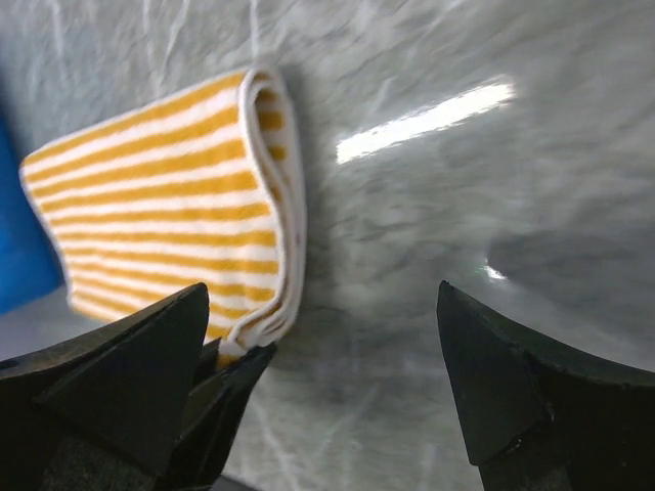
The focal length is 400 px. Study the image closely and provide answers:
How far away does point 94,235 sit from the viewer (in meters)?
0.354

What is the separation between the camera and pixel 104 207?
326mm

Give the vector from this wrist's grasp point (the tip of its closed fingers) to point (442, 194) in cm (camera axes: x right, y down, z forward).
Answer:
(5.0, -3.9, 1.9)

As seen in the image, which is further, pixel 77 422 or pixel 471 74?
pixel 471 74

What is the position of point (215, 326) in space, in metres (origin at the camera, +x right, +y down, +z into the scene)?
(-0.080, 0.055, 0.268)

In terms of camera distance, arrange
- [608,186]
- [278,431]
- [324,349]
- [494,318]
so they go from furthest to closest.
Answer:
[278,431] → [324,349] → [608,186] → [494,318]

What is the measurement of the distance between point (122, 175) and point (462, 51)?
9.95 inches

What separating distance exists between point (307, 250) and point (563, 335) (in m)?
0.131

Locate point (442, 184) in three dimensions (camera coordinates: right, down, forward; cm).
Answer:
(4.4, -2.5, 16.7)

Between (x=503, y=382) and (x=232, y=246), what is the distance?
179 millimetres

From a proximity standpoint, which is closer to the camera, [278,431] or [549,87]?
[549,87]

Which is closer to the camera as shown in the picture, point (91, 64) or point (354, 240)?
point (354, 240)

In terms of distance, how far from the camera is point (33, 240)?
0.503 metres

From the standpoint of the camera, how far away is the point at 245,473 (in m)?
0.347

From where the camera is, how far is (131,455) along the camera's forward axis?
0.308ft

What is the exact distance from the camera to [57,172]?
1.146ft

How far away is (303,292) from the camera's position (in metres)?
0.238

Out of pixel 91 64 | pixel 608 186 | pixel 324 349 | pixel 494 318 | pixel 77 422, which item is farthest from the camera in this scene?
pixel 91 64

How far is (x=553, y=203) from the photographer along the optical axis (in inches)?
5.62

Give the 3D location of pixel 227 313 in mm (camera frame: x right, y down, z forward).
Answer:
(-69, 45, 257)

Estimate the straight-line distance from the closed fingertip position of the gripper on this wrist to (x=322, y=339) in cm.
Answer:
9.6

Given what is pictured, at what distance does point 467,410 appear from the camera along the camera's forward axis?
0.114 meters

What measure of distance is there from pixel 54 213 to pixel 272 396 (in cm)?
28.0

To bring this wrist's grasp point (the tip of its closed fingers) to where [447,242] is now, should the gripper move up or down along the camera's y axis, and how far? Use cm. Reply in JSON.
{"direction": "up", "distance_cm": 1.9}

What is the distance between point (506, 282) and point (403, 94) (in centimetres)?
8.8

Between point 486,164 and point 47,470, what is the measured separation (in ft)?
0.505

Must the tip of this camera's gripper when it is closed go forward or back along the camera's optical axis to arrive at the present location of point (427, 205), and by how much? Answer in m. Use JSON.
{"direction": "forward", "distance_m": 0.024}
